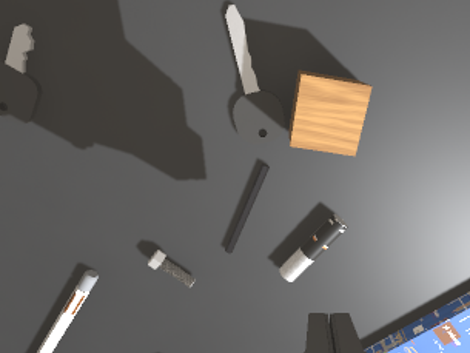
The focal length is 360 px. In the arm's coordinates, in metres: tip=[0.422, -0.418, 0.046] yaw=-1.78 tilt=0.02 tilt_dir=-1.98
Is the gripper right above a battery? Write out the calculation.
Battery: at (313, 247)
Spot straight below the gripper: (315, 253)
Offset right in the image ≈ -0.001 m
Offset up in the image ≈ 0.004 m
Image right, in the arm's axes = (cos(yaw), sin(yaw)) = (cos(-1.78), sin(-1.78)) = (-0.208, -0.978)
Image up, in the arm's axes = (-sin(yaw), cos(yaw)) = (0.978, -0.208)
Move = offset right × image right + offset up × image up = -0.001 × (-0.208, -0.978) + 0.004 × (0.978, -0.208) = (0.004, 0.000) m
Target = tip + move = (0.422, -0.418) + (0.004, 0.000) = (0.426, -0.418) m
Distance to move = √(0.004² + 0.000²) = 0.004 m
Lined up (within 0.02 m)? 0.004 < 0.02, so yes
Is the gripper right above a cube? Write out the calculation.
Cube: at (329, 113)
Spot straight below the gripper: (315, 253)
Offset right in the image ≈ 0.002 m
Offset up in the image ≈ 0.074 m
Image right, in the arm's axes = (cos(yaw), sin(yaw)) = (cos(-1.78), sin(-1.78)) = (-0.208, -0.978)
Image up, in the arm's axes = (-sin(yaw), cos(yaw)) = (0.978, -0.208)
Move = offset right × image right + offset up × image up = 0.002 × (-0.208, -0.978) + 0.074 × (0.978, -0.208) = (0.072, -0.017) m
Target = tip + move = (0.422, -0.418) + (0.072, -0.017) = (0.494, -0.435) m
Distance to move = √(0.072² + (-0.017)²) = 0.074 m
Lined up (within 0.02 m)? 0.074 ≥ 0.02, so no
